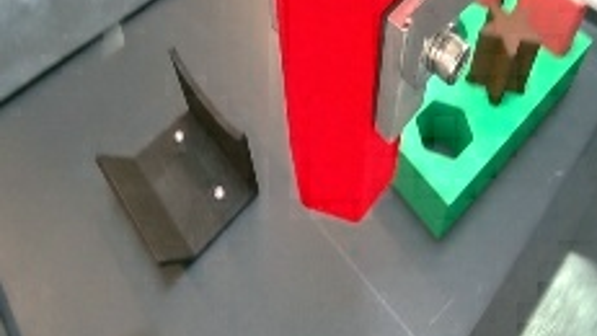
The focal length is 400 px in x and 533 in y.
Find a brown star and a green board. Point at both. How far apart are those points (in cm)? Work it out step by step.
Brown star: at (507, 50), depth ≈ 34.7 cm
Green board: at (443, 177), depth ≈ 35.0 cm
Difference across the image ≈ 9.9 cm
Depth difference = 35.0 - 34.7 = 0.3 cm
Straight-line distance = √(difference across the image² + depth difference²) = √(9.9² + 0.3²) = 9.9 cm
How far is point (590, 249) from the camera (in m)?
0.31
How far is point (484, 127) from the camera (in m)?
0.37
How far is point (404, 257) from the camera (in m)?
0.37
